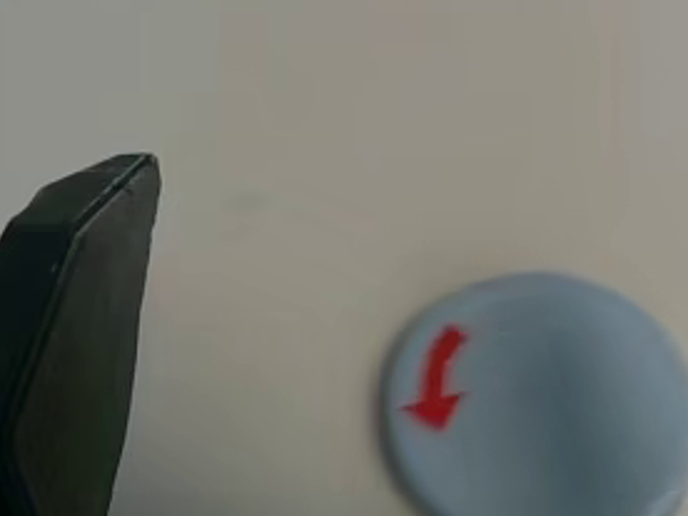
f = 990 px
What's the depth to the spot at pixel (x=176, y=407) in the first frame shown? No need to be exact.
16 cm from the camera.
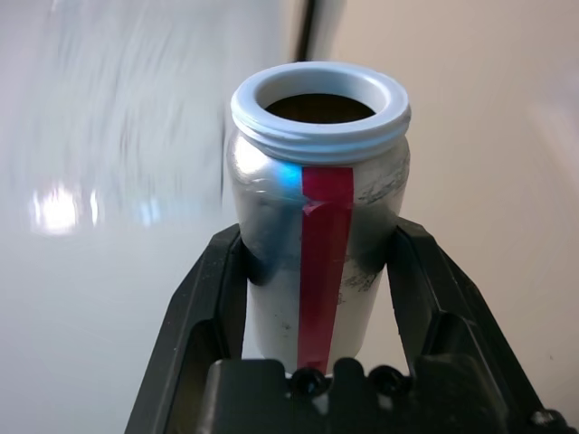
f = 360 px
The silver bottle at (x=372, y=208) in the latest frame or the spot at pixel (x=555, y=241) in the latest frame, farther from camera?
The spot at pixel (x=555, y=241) in the latest frame, by depth.
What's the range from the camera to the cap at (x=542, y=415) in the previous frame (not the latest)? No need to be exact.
Around 15 cm.
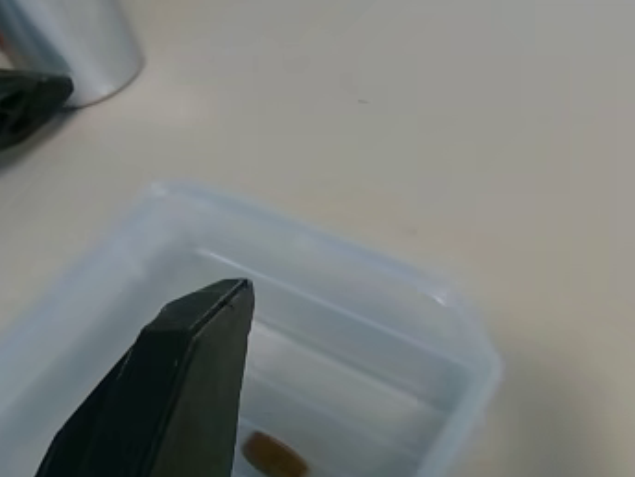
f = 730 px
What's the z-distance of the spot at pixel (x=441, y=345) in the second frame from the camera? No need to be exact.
The camera is 8 cm from the spot at pixel (x=441, y=345) in the second frame.
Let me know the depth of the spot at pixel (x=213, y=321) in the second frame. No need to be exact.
It's about 8 cm away.
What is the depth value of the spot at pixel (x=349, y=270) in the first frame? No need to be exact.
That's 18 cm.
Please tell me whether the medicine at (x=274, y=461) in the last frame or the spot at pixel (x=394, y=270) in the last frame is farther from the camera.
The spot at pixel (x=394, y=270) in the last frame is farther.
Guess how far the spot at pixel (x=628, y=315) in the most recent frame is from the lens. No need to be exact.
I'd say 20 cm.
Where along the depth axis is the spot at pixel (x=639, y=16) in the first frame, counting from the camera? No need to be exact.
About 21 cm from the camera.
